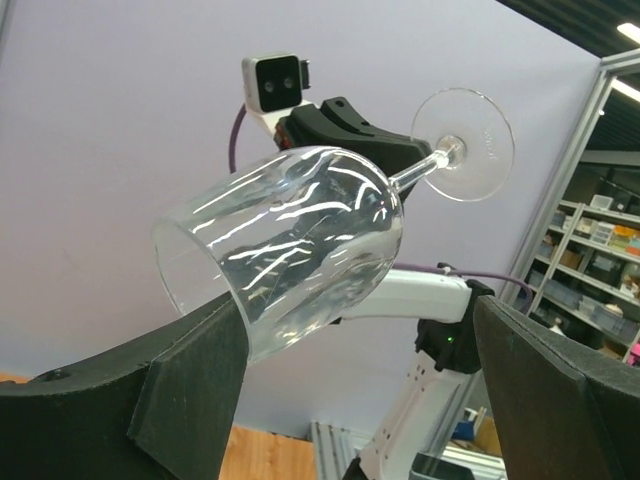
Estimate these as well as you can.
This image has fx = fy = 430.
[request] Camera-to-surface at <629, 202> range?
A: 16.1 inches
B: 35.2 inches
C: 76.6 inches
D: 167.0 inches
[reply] D
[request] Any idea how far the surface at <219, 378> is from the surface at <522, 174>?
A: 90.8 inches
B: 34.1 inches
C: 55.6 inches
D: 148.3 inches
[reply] B
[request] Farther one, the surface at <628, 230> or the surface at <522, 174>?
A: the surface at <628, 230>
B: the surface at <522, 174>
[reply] A
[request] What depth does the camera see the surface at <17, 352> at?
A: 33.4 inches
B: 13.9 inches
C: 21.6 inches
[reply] A
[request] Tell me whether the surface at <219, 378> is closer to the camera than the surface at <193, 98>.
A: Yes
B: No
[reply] A
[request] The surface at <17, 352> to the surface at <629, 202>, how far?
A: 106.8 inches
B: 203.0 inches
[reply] B
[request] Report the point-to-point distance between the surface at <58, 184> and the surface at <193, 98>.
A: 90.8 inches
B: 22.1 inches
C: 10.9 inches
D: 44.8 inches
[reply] C
